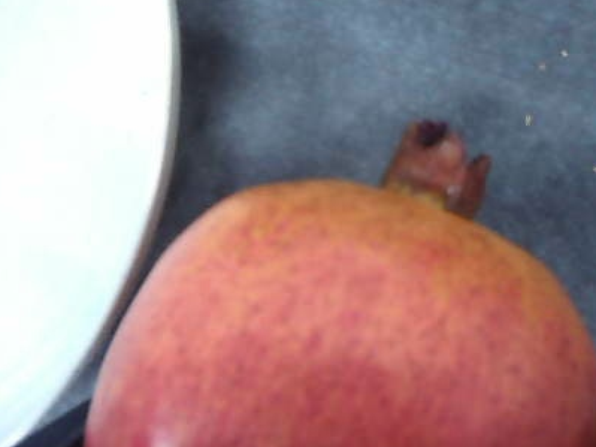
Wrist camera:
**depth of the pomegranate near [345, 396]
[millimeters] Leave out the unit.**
71

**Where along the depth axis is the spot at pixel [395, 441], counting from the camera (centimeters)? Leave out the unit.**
7.0

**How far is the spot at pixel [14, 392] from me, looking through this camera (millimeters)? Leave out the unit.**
152

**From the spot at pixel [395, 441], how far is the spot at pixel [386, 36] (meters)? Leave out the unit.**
0.097

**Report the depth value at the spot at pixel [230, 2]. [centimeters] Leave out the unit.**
15.4

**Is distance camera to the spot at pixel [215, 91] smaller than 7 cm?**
no

